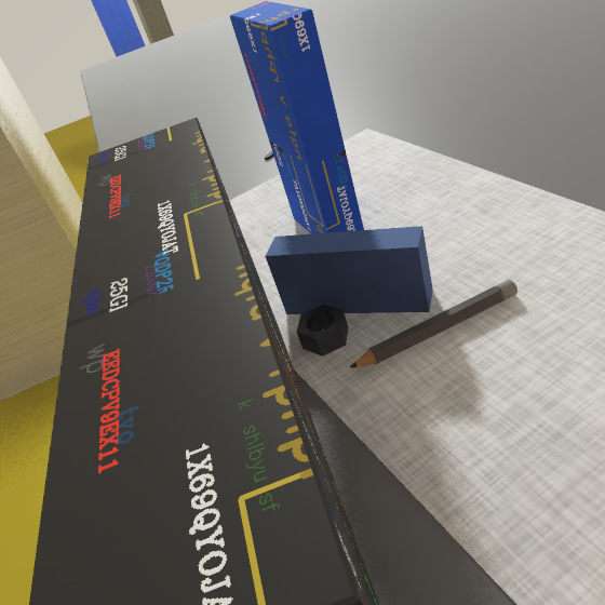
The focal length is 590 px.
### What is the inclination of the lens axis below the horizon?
~37°

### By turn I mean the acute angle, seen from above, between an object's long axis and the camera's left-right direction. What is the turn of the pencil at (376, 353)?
~22°

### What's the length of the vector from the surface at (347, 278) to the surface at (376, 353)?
~5.0 centimetres

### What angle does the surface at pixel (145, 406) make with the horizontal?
~0°

